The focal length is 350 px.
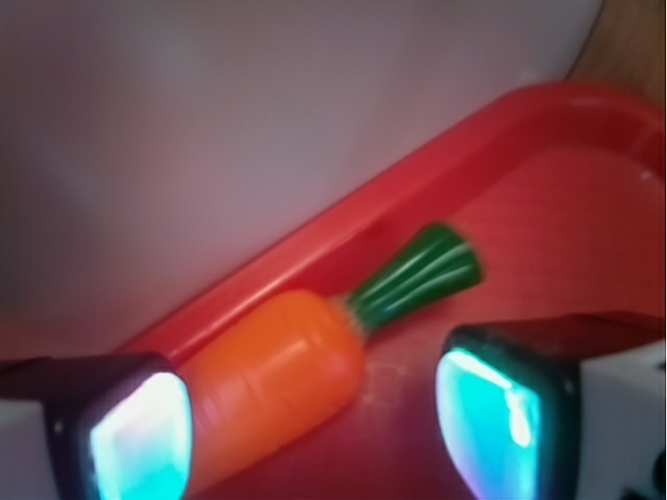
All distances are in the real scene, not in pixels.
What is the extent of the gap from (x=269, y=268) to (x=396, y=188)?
0.045 meters

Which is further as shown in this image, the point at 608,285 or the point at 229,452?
the point at 608,285

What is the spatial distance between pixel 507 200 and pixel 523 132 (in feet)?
0.083

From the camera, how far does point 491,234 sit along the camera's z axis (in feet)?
0.359

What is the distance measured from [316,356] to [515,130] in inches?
4.01

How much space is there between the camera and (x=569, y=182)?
116mm

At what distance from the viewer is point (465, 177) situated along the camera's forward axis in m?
0.110

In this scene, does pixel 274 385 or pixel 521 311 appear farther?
pixel 521 311

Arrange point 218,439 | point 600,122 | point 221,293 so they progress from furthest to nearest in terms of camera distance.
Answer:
point 600,122, point 221,293, point 218,439

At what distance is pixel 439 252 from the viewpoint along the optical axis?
0.267 ft

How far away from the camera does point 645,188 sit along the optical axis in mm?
114

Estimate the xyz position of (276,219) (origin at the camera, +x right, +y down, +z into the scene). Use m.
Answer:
(-0.011, -0.010, 0.095)

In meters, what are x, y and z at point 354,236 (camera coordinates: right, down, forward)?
(0.011, -0.005, 0.098)

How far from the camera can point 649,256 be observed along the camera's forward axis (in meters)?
0.103

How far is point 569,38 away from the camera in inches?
4.51

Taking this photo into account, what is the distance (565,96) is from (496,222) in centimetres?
5.6

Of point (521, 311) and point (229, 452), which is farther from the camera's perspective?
point (521, 311)

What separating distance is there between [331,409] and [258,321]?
2.6cm

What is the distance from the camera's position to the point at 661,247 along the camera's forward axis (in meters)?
0.104

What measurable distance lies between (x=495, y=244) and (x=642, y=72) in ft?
0.305

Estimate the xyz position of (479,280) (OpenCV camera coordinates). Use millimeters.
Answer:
(39, 6, 81)

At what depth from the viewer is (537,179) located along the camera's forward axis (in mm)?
118

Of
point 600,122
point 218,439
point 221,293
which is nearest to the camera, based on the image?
point 218,439
